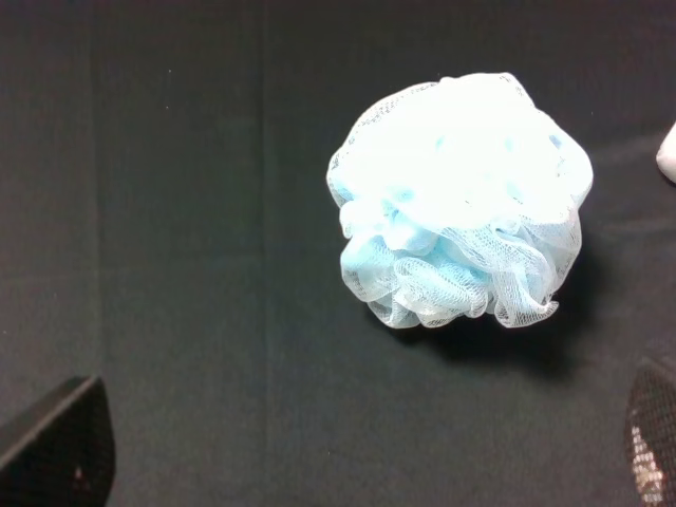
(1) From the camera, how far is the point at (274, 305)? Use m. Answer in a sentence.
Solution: The distance from the camera to the point at (274, 305) is 0.398 m.
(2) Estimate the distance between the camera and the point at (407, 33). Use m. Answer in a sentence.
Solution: From the viewpoint of this photo, the point at (407, 33) is 0.522 m away.
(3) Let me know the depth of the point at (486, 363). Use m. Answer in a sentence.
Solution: Along the camera's viewing axis, the point at (486, 363) is 0.372 m out.
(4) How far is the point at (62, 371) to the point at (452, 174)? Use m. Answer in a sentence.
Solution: distance from the point at (62, 371) to the point at (452, 174) is roughly 0.252 m
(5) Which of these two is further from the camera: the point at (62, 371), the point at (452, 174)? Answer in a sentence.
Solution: When the point at (62, 371) and the point at (452, 174) are compared by camera distance, the farther is the point at (62, 371).
